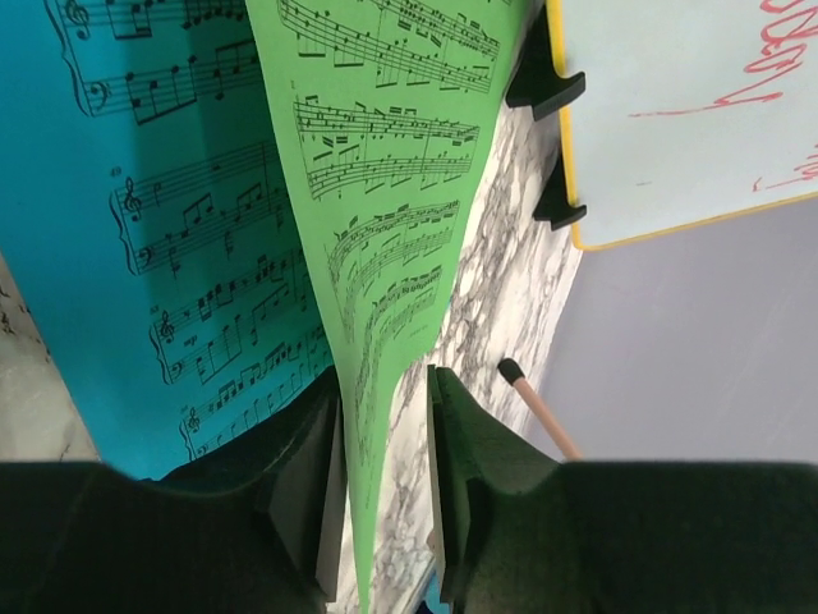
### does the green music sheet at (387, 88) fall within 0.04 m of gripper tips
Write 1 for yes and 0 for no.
0

